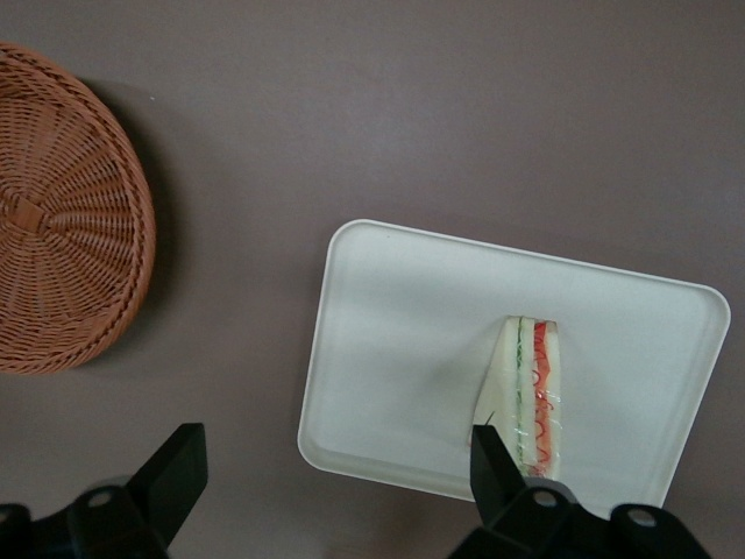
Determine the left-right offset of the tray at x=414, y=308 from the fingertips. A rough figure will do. I'd say 2 inches to the right.
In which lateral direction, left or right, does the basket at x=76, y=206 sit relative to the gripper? Left, as far as I can tell.
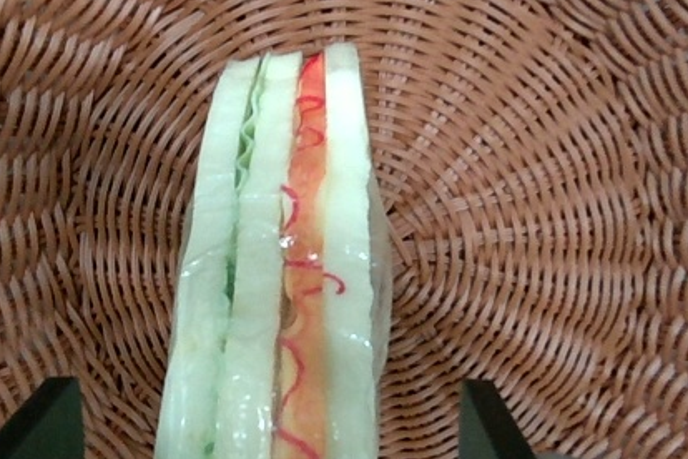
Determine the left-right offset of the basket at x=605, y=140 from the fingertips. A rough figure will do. I'd say 4 inches to the right.
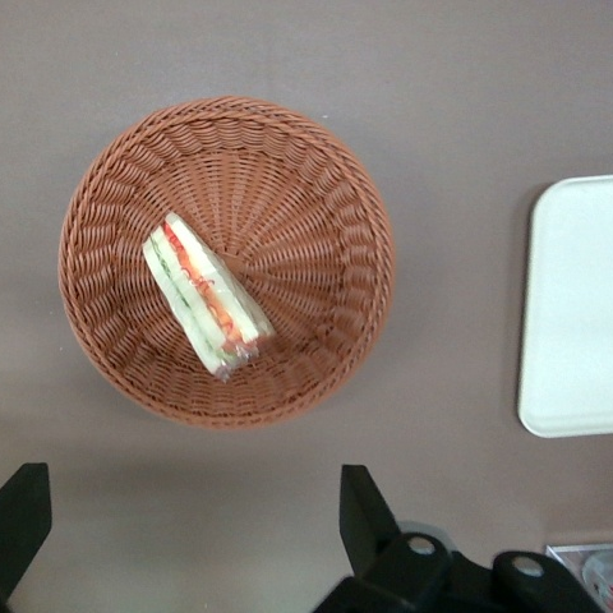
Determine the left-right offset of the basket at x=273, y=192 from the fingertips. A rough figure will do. I'd say 2 inches to the right.
